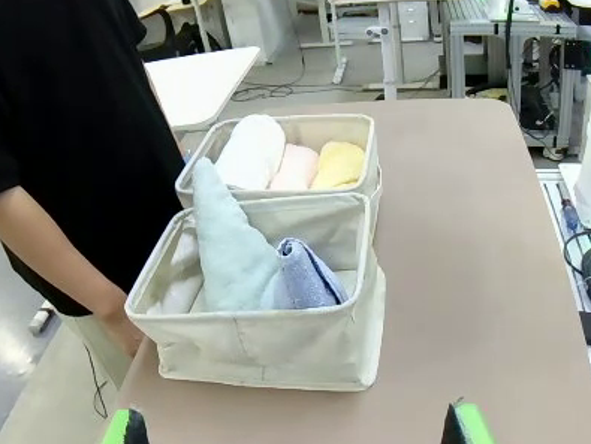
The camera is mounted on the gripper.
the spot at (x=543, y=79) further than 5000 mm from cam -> no
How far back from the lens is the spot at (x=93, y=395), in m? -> Maybe 1.762 m.
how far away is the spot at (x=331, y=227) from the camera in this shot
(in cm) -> Approximately 73.0 cm.
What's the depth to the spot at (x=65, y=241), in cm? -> 71.7 cm from the camera.
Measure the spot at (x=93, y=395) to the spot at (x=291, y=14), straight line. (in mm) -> Somewhere around 3529 mm.
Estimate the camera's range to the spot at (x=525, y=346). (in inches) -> Estimated at 24.3 in.
